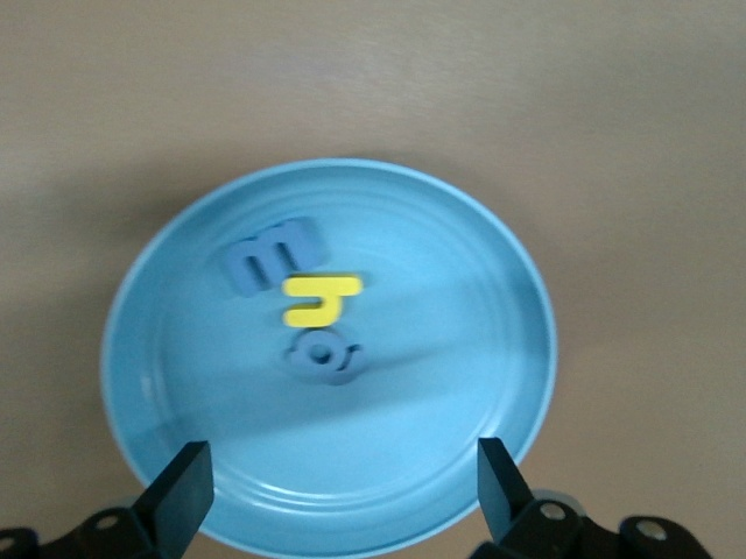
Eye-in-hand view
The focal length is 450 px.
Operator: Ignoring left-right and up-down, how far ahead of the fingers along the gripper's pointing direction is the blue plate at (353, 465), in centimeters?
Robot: 6.3 cm
